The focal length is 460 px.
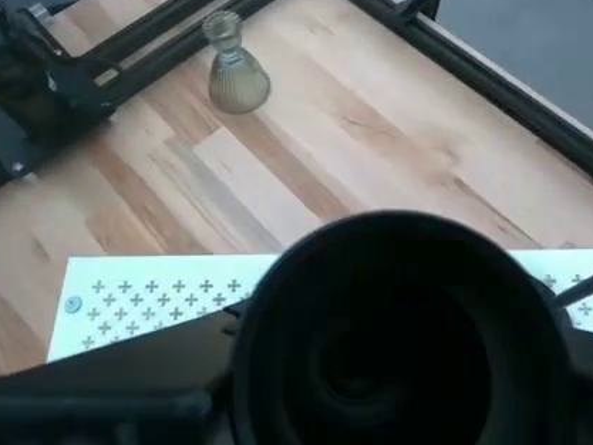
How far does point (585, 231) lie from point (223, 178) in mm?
352

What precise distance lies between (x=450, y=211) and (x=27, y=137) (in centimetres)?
43.9

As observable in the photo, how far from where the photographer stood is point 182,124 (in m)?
0.509

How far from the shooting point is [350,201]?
0.456 meters

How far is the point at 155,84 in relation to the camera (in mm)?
534

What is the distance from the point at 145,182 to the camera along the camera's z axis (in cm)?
48.1

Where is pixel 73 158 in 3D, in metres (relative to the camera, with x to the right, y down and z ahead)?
(-0.240, -0.069, 0.500)

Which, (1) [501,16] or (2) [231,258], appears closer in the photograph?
(2) [231,258]

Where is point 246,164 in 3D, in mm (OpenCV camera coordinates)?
(-51, -60, 481)

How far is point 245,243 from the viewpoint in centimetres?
44.5

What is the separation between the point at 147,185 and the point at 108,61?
0.166 metres

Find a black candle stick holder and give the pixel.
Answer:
(403, 322)

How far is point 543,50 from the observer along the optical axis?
1602mm

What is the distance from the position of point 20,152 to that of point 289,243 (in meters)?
0.295

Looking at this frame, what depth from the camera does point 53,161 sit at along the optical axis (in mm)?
500

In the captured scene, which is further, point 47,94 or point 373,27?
point 373,27

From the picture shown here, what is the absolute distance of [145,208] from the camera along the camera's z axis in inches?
18.49

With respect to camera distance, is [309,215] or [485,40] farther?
[485,40]
